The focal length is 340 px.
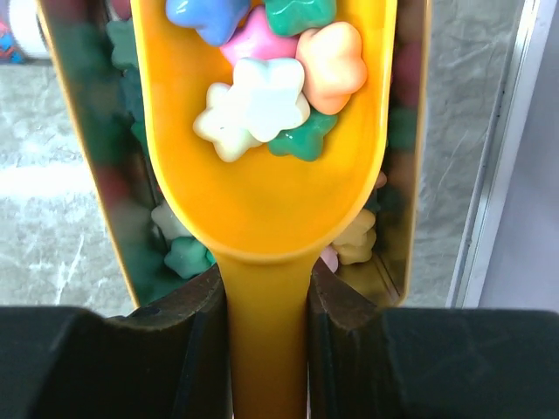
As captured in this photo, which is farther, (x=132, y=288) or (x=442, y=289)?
(x=442, y=289)

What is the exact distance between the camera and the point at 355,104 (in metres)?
0.099

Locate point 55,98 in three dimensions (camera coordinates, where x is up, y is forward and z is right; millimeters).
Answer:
(50, 155, -105)

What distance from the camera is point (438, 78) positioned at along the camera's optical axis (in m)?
0.158

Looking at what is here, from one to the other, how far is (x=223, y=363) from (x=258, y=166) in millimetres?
59

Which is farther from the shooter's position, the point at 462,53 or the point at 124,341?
the point at 462,53

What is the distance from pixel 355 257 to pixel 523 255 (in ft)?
0.378

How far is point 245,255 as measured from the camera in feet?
0.290

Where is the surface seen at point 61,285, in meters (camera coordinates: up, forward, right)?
(-0.045, 0.196, -0.129)

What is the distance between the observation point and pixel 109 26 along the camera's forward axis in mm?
136

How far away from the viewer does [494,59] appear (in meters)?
0.157

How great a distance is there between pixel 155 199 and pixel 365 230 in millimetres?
106

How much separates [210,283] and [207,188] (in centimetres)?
2.7

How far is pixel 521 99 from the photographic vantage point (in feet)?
0.565

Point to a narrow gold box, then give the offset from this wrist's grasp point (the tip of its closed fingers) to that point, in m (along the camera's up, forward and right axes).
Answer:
(112, 188), offset (0.027, -0.008, -0.067)

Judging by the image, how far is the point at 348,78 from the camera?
3.61 inches

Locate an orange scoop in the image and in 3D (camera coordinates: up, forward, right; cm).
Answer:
(262, 201), at (0.2, 10.3, -0.7)

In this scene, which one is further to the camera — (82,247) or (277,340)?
(82,247)

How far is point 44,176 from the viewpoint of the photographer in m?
0.170
